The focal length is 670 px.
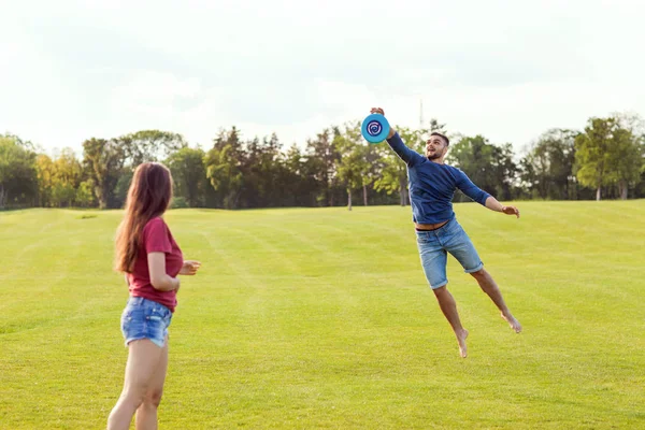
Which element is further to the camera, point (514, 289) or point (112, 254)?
point (112, 254)

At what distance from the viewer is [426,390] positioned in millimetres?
8242

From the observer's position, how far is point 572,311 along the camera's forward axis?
1482 centimetres

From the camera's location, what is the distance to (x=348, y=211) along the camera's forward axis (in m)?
52.3

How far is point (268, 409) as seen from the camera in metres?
7.43

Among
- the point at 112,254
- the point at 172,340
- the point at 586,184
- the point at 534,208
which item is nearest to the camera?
the point at 172,340

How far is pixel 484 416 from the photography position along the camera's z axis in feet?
23.2

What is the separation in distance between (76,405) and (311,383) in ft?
9.35

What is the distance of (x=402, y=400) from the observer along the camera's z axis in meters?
7.75

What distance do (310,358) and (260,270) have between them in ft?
52.2

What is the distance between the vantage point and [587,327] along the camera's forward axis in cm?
1298

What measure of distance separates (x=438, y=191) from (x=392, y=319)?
20.4 ft

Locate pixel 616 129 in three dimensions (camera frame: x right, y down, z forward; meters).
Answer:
(33.58, -9.76, 76.50)

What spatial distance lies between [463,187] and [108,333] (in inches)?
299

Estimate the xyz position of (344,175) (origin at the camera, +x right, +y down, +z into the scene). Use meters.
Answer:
(1.98, -3.53, 60.31)

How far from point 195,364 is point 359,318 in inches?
209

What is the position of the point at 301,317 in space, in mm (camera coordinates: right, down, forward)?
(-456, 2232, 14562)

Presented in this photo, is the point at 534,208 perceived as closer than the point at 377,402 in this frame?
No

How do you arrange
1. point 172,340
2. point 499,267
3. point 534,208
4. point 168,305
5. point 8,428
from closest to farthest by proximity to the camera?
point 168,305
point 8,428
point 172,340
point 499,267
point 534,208

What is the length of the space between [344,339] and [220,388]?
4040 millimetres

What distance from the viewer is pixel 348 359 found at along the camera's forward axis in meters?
10.2

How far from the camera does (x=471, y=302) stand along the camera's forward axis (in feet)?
53.8

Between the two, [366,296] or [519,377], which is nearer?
[519,377]
